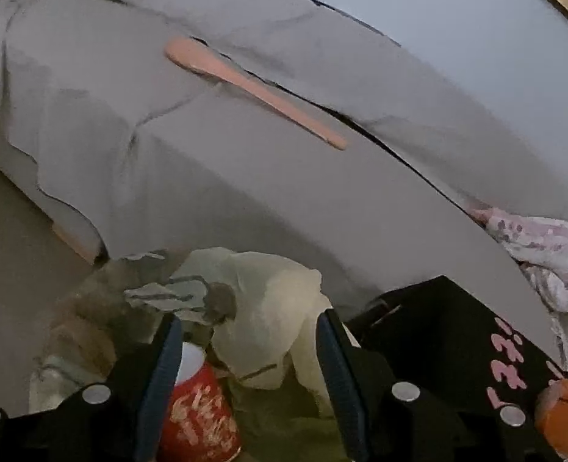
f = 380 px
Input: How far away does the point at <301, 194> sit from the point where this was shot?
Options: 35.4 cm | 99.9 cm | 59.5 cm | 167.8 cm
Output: 59.5 cm
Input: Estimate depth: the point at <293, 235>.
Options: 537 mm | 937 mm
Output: 537 mm
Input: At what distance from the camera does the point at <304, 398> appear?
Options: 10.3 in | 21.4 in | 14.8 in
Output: 10.3 in
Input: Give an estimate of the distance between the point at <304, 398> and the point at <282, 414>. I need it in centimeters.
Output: 2.1 cm
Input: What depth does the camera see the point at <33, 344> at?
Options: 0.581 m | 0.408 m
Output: 0.581 m
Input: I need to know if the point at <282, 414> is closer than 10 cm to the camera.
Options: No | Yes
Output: No
